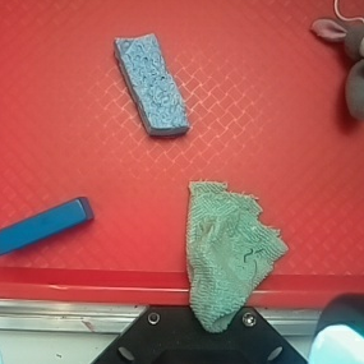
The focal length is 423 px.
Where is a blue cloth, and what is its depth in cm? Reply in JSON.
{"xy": [228, 252], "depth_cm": 26.8}
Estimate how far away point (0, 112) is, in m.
0.293
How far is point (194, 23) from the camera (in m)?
0.294
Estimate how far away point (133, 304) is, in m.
0.268
